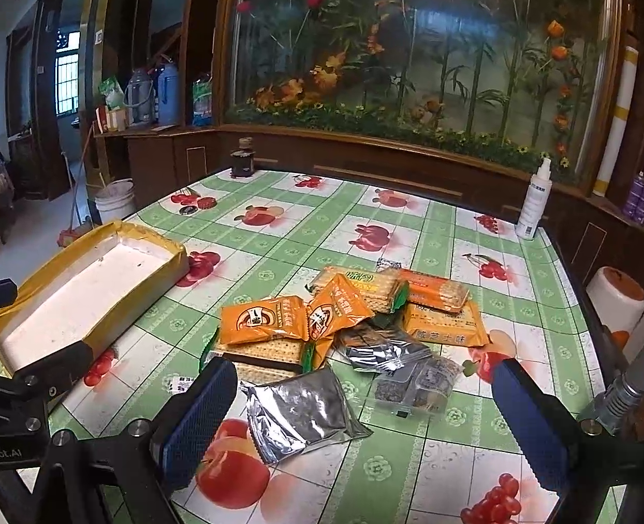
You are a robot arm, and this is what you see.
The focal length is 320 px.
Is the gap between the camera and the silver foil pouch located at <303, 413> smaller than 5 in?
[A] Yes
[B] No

[B]

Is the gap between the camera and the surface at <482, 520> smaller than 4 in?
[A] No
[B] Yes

[A]

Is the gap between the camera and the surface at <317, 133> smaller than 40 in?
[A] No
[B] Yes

[A]

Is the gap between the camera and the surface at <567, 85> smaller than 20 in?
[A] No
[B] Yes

[A]

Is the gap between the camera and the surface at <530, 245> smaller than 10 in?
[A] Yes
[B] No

[B]

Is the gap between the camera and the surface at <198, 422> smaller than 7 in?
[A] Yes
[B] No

[A]

